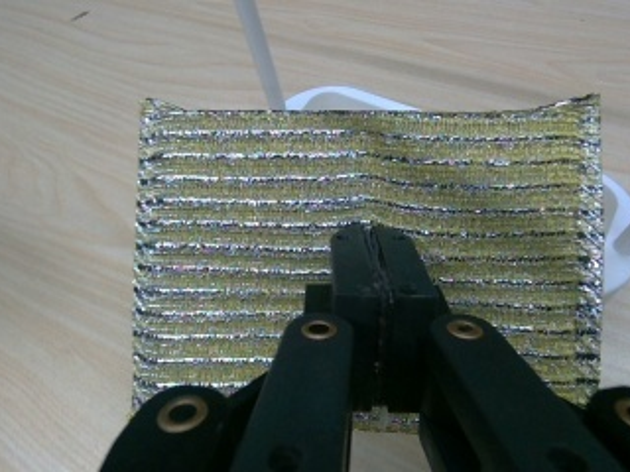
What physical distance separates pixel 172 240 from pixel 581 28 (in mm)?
268

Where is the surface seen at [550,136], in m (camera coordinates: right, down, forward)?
(0.058, -0.024, 0.102)

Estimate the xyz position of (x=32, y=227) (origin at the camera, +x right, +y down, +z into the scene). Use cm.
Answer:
(-15.7, -0.5, 24.2)

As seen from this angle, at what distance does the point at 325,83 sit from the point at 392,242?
19.1cm

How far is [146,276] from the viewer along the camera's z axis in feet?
0.351

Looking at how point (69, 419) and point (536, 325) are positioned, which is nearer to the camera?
point (536, 325)

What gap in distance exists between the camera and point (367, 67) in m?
0.260

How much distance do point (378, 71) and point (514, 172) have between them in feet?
0.579

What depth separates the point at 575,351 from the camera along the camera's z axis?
93 mm

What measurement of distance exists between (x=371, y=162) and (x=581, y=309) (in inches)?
2.35

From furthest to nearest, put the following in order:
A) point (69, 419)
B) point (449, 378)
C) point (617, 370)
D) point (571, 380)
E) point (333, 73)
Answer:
1. point (333, 73)
2. point (69, 419)
3. point (617, 370)
4. point (571, 380)
5. point (449, 378)

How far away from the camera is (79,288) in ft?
0.708

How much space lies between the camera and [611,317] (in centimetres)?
16.4

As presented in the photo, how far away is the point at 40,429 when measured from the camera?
18.3cm

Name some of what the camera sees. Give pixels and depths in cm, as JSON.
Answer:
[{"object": "gold striped cloth", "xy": [237, 244], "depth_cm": 10.7}]

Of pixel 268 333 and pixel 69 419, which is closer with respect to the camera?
pixel 268 333

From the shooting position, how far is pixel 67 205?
0.246m

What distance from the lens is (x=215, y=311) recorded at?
10.4 cm
